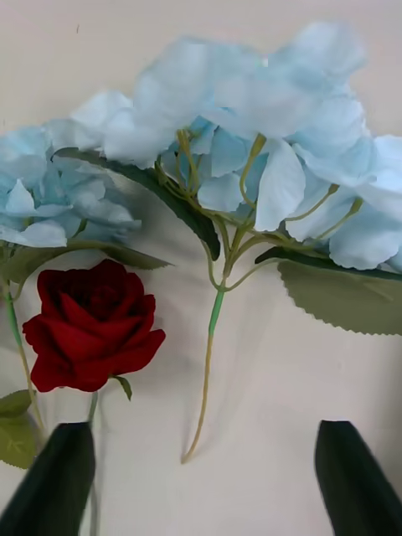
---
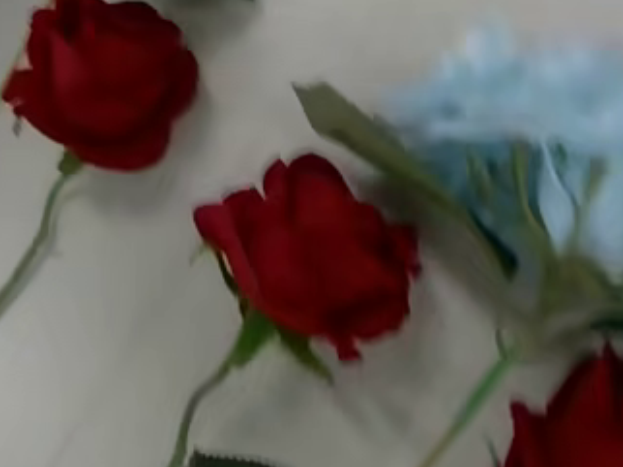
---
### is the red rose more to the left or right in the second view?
Left

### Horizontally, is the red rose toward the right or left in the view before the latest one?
Left

